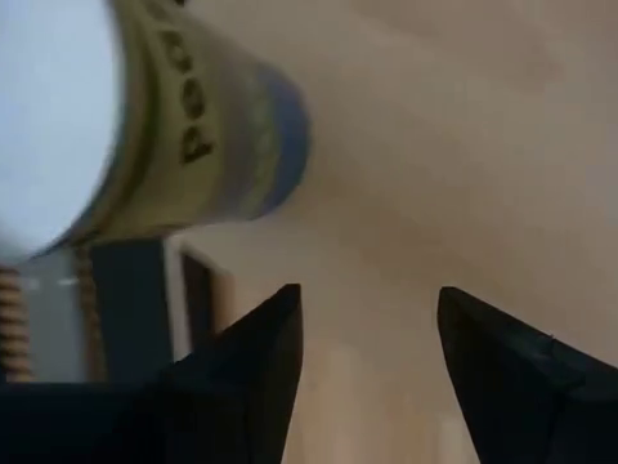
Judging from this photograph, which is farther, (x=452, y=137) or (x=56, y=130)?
(x=452, y=137)

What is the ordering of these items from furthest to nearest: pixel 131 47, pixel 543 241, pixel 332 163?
pixel 332 163, pixel 543 241, pixel 131 47

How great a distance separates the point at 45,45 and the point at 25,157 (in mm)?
22

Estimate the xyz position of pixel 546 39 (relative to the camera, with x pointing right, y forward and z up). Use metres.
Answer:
(0.081, 0.135, 0.066)

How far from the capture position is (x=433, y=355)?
6.28 inches

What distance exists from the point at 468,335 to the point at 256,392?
0.05 metres

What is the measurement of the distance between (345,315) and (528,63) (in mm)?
115

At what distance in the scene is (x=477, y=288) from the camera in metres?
0.15

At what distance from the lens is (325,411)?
334mm

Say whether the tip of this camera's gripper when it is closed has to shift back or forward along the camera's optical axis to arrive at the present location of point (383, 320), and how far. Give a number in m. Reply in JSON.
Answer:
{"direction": "forward", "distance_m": 0.057}

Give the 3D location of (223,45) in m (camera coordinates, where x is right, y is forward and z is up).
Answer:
(-0.024, 0.120, 0.052)

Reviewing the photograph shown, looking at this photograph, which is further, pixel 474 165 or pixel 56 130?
pixel 474 165

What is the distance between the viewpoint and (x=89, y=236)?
0.09 meters

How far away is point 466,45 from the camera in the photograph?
14.4 cm

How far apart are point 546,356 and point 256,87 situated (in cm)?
10.8

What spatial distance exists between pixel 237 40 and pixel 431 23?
0.256ft

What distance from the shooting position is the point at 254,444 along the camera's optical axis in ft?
0.21

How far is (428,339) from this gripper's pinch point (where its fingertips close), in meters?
0.06

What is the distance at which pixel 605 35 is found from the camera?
0.424ft

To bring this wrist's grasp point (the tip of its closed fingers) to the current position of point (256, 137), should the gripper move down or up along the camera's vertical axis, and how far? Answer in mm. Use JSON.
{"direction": "up", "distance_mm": 49}

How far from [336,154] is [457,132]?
46mm

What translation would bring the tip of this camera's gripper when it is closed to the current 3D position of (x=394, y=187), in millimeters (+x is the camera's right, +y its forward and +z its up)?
(14, 50, 37)

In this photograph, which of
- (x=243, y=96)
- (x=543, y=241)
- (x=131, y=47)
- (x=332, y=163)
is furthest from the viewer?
(x=332, y=163)

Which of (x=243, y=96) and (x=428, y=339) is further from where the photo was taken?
(x=428, y=339)

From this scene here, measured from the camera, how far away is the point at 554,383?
57mm

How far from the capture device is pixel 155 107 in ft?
0.28

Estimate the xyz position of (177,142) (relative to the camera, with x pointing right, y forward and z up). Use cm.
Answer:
(-2.9, 9.5, 2.0)
